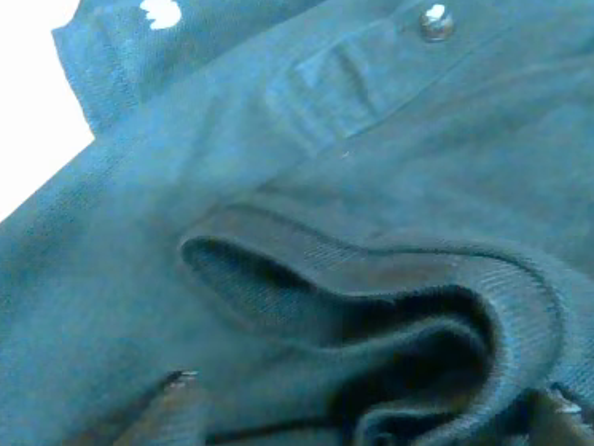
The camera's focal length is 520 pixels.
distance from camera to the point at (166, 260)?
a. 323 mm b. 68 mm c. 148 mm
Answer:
c
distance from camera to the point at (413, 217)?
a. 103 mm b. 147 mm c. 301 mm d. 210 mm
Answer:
b
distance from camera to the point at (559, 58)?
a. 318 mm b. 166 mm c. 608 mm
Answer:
b
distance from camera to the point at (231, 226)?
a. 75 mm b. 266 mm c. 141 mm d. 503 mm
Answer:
c
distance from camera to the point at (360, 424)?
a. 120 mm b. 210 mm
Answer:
a
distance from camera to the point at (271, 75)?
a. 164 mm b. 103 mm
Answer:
a
